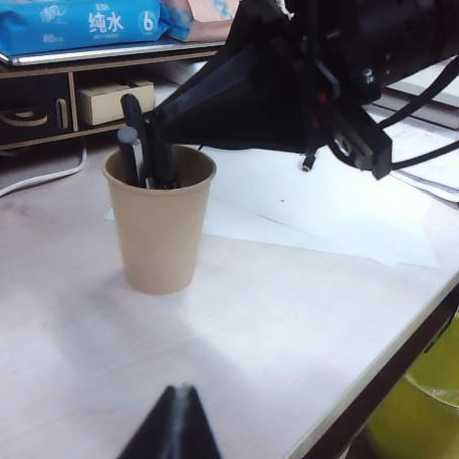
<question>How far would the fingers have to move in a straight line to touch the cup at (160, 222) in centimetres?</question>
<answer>Approximately 20.7 centimeters.</answer>
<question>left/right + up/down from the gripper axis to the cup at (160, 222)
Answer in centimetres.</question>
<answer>3.6 centimeters left, 6.6 centimeters down.</answer>
